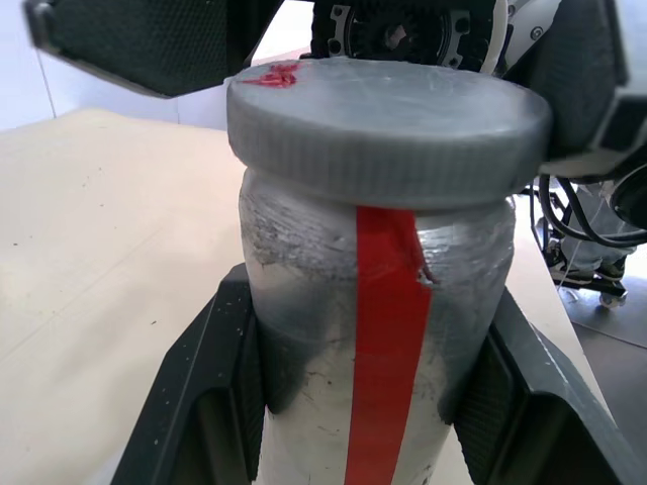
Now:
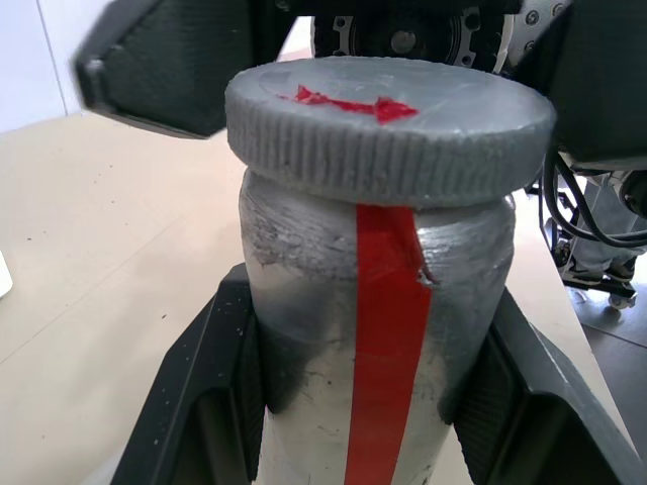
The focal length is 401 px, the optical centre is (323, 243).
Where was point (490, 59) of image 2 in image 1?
[477, 64]
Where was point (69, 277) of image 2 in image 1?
[57, 282]
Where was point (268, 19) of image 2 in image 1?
moved
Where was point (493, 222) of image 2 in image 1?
on the gripper
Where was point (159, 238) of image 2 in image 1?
[149, 243]
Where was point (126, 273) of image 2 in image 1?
[116, 278]
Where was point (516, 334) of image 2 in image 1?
on the gripper
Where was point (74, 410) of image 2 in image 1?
[62, 419]
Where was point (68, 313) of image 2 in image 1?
[56, 319]
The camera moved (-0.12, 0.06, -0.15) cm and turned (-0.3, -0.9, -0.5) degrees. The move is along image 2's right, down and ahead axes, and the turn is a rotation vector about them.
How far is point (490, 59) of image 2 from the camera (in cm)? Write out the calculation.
In image 1: (477, 64)
Lens distortion: small
Without the rotation = (477, 64) rotated by (0.3, 0.9, 0.5) degrees = (486, 62)
Disparity in x = 486 − 490 = -4 px, too small to triangulate
Depth ≈ 11.2 cm
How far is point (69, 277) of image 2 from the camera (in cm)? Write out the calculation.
In image 1: (57, 282)
Lens distortion: small
Without the rotation = (57, 282) rotated by (0.3, 0.9, 0.5) degrees = (66, 277)
Disparity in x = 66 − 69 = -3 px, too small to triangulate
Depth ≈ 30.3 cm
